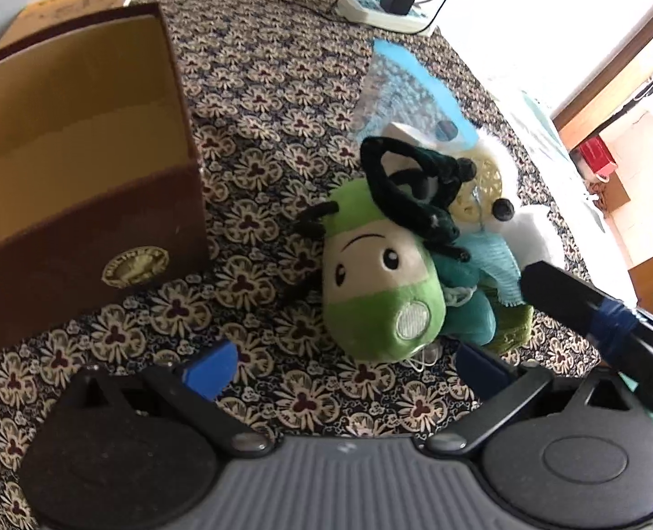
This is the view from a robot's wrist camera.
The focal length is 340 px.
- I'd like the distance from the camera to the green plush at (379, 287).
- Approximately 18.9cm.
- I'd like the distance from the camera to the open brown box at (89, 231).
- Approximately 12.9cm.
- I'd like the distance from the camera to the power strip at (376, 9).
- Approximately 42.7cm.
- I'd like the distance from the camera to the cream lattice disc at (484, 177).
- Approximately 24.0cm.
